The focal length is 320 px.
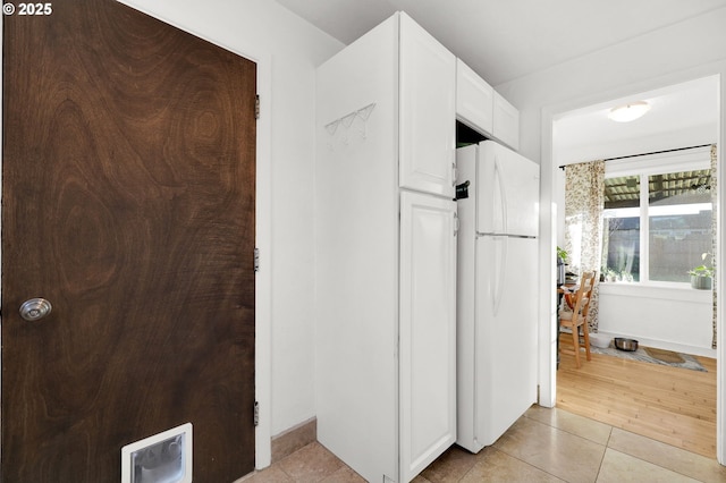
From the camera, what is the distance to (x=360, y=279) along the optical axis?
1683 mm

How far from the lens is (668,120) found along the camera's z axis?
3.55 metres

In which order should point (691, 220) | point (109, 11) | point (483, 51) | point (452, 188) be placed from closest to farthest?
point (109, 11), point (452, 188), point (483, 51), point (691, 220)

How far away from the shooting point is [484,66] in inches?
99.9

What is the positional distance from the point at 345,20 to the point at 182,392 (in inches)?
87.4

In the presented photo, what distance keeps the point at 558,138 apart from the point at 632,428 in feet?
11.2

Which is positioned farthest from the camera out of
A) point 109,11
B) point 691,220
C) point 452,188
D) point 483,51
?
point 691,220

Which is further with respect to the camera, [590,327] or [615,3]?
[590,327]

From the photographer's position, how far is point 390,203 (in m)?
1.50

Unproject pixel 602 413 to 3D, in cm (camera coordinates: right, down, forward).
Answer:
(178, 127, 238)

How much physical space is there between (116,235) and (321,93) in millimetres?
1319

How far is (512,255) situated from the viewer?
6.79 ft

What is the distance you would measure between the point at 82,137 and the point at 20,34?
0.36 metres

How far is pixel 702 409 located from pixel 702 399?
25cm

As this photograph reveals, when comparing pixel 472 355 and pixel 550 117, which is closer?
pixel 472 355

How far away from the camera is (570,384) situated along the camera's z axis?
2.90 metres

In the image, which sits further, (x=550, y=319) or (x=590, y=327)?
(x=590, y=327)

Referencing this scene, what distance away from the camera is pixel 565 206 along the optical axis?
15.6 feet

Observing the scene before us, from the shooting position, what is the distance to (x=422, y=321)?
63.5 inches

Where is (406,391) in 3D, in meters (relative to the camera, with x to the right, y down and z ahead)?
(0.21, 0.71, 1.51)

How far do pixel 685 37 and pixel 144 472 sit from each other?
376 centimetres

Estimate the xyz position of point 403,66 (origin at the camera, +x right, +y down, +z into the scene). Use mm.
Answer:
(186, -808, 1483)

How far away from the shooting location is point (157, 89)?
4.56 feet
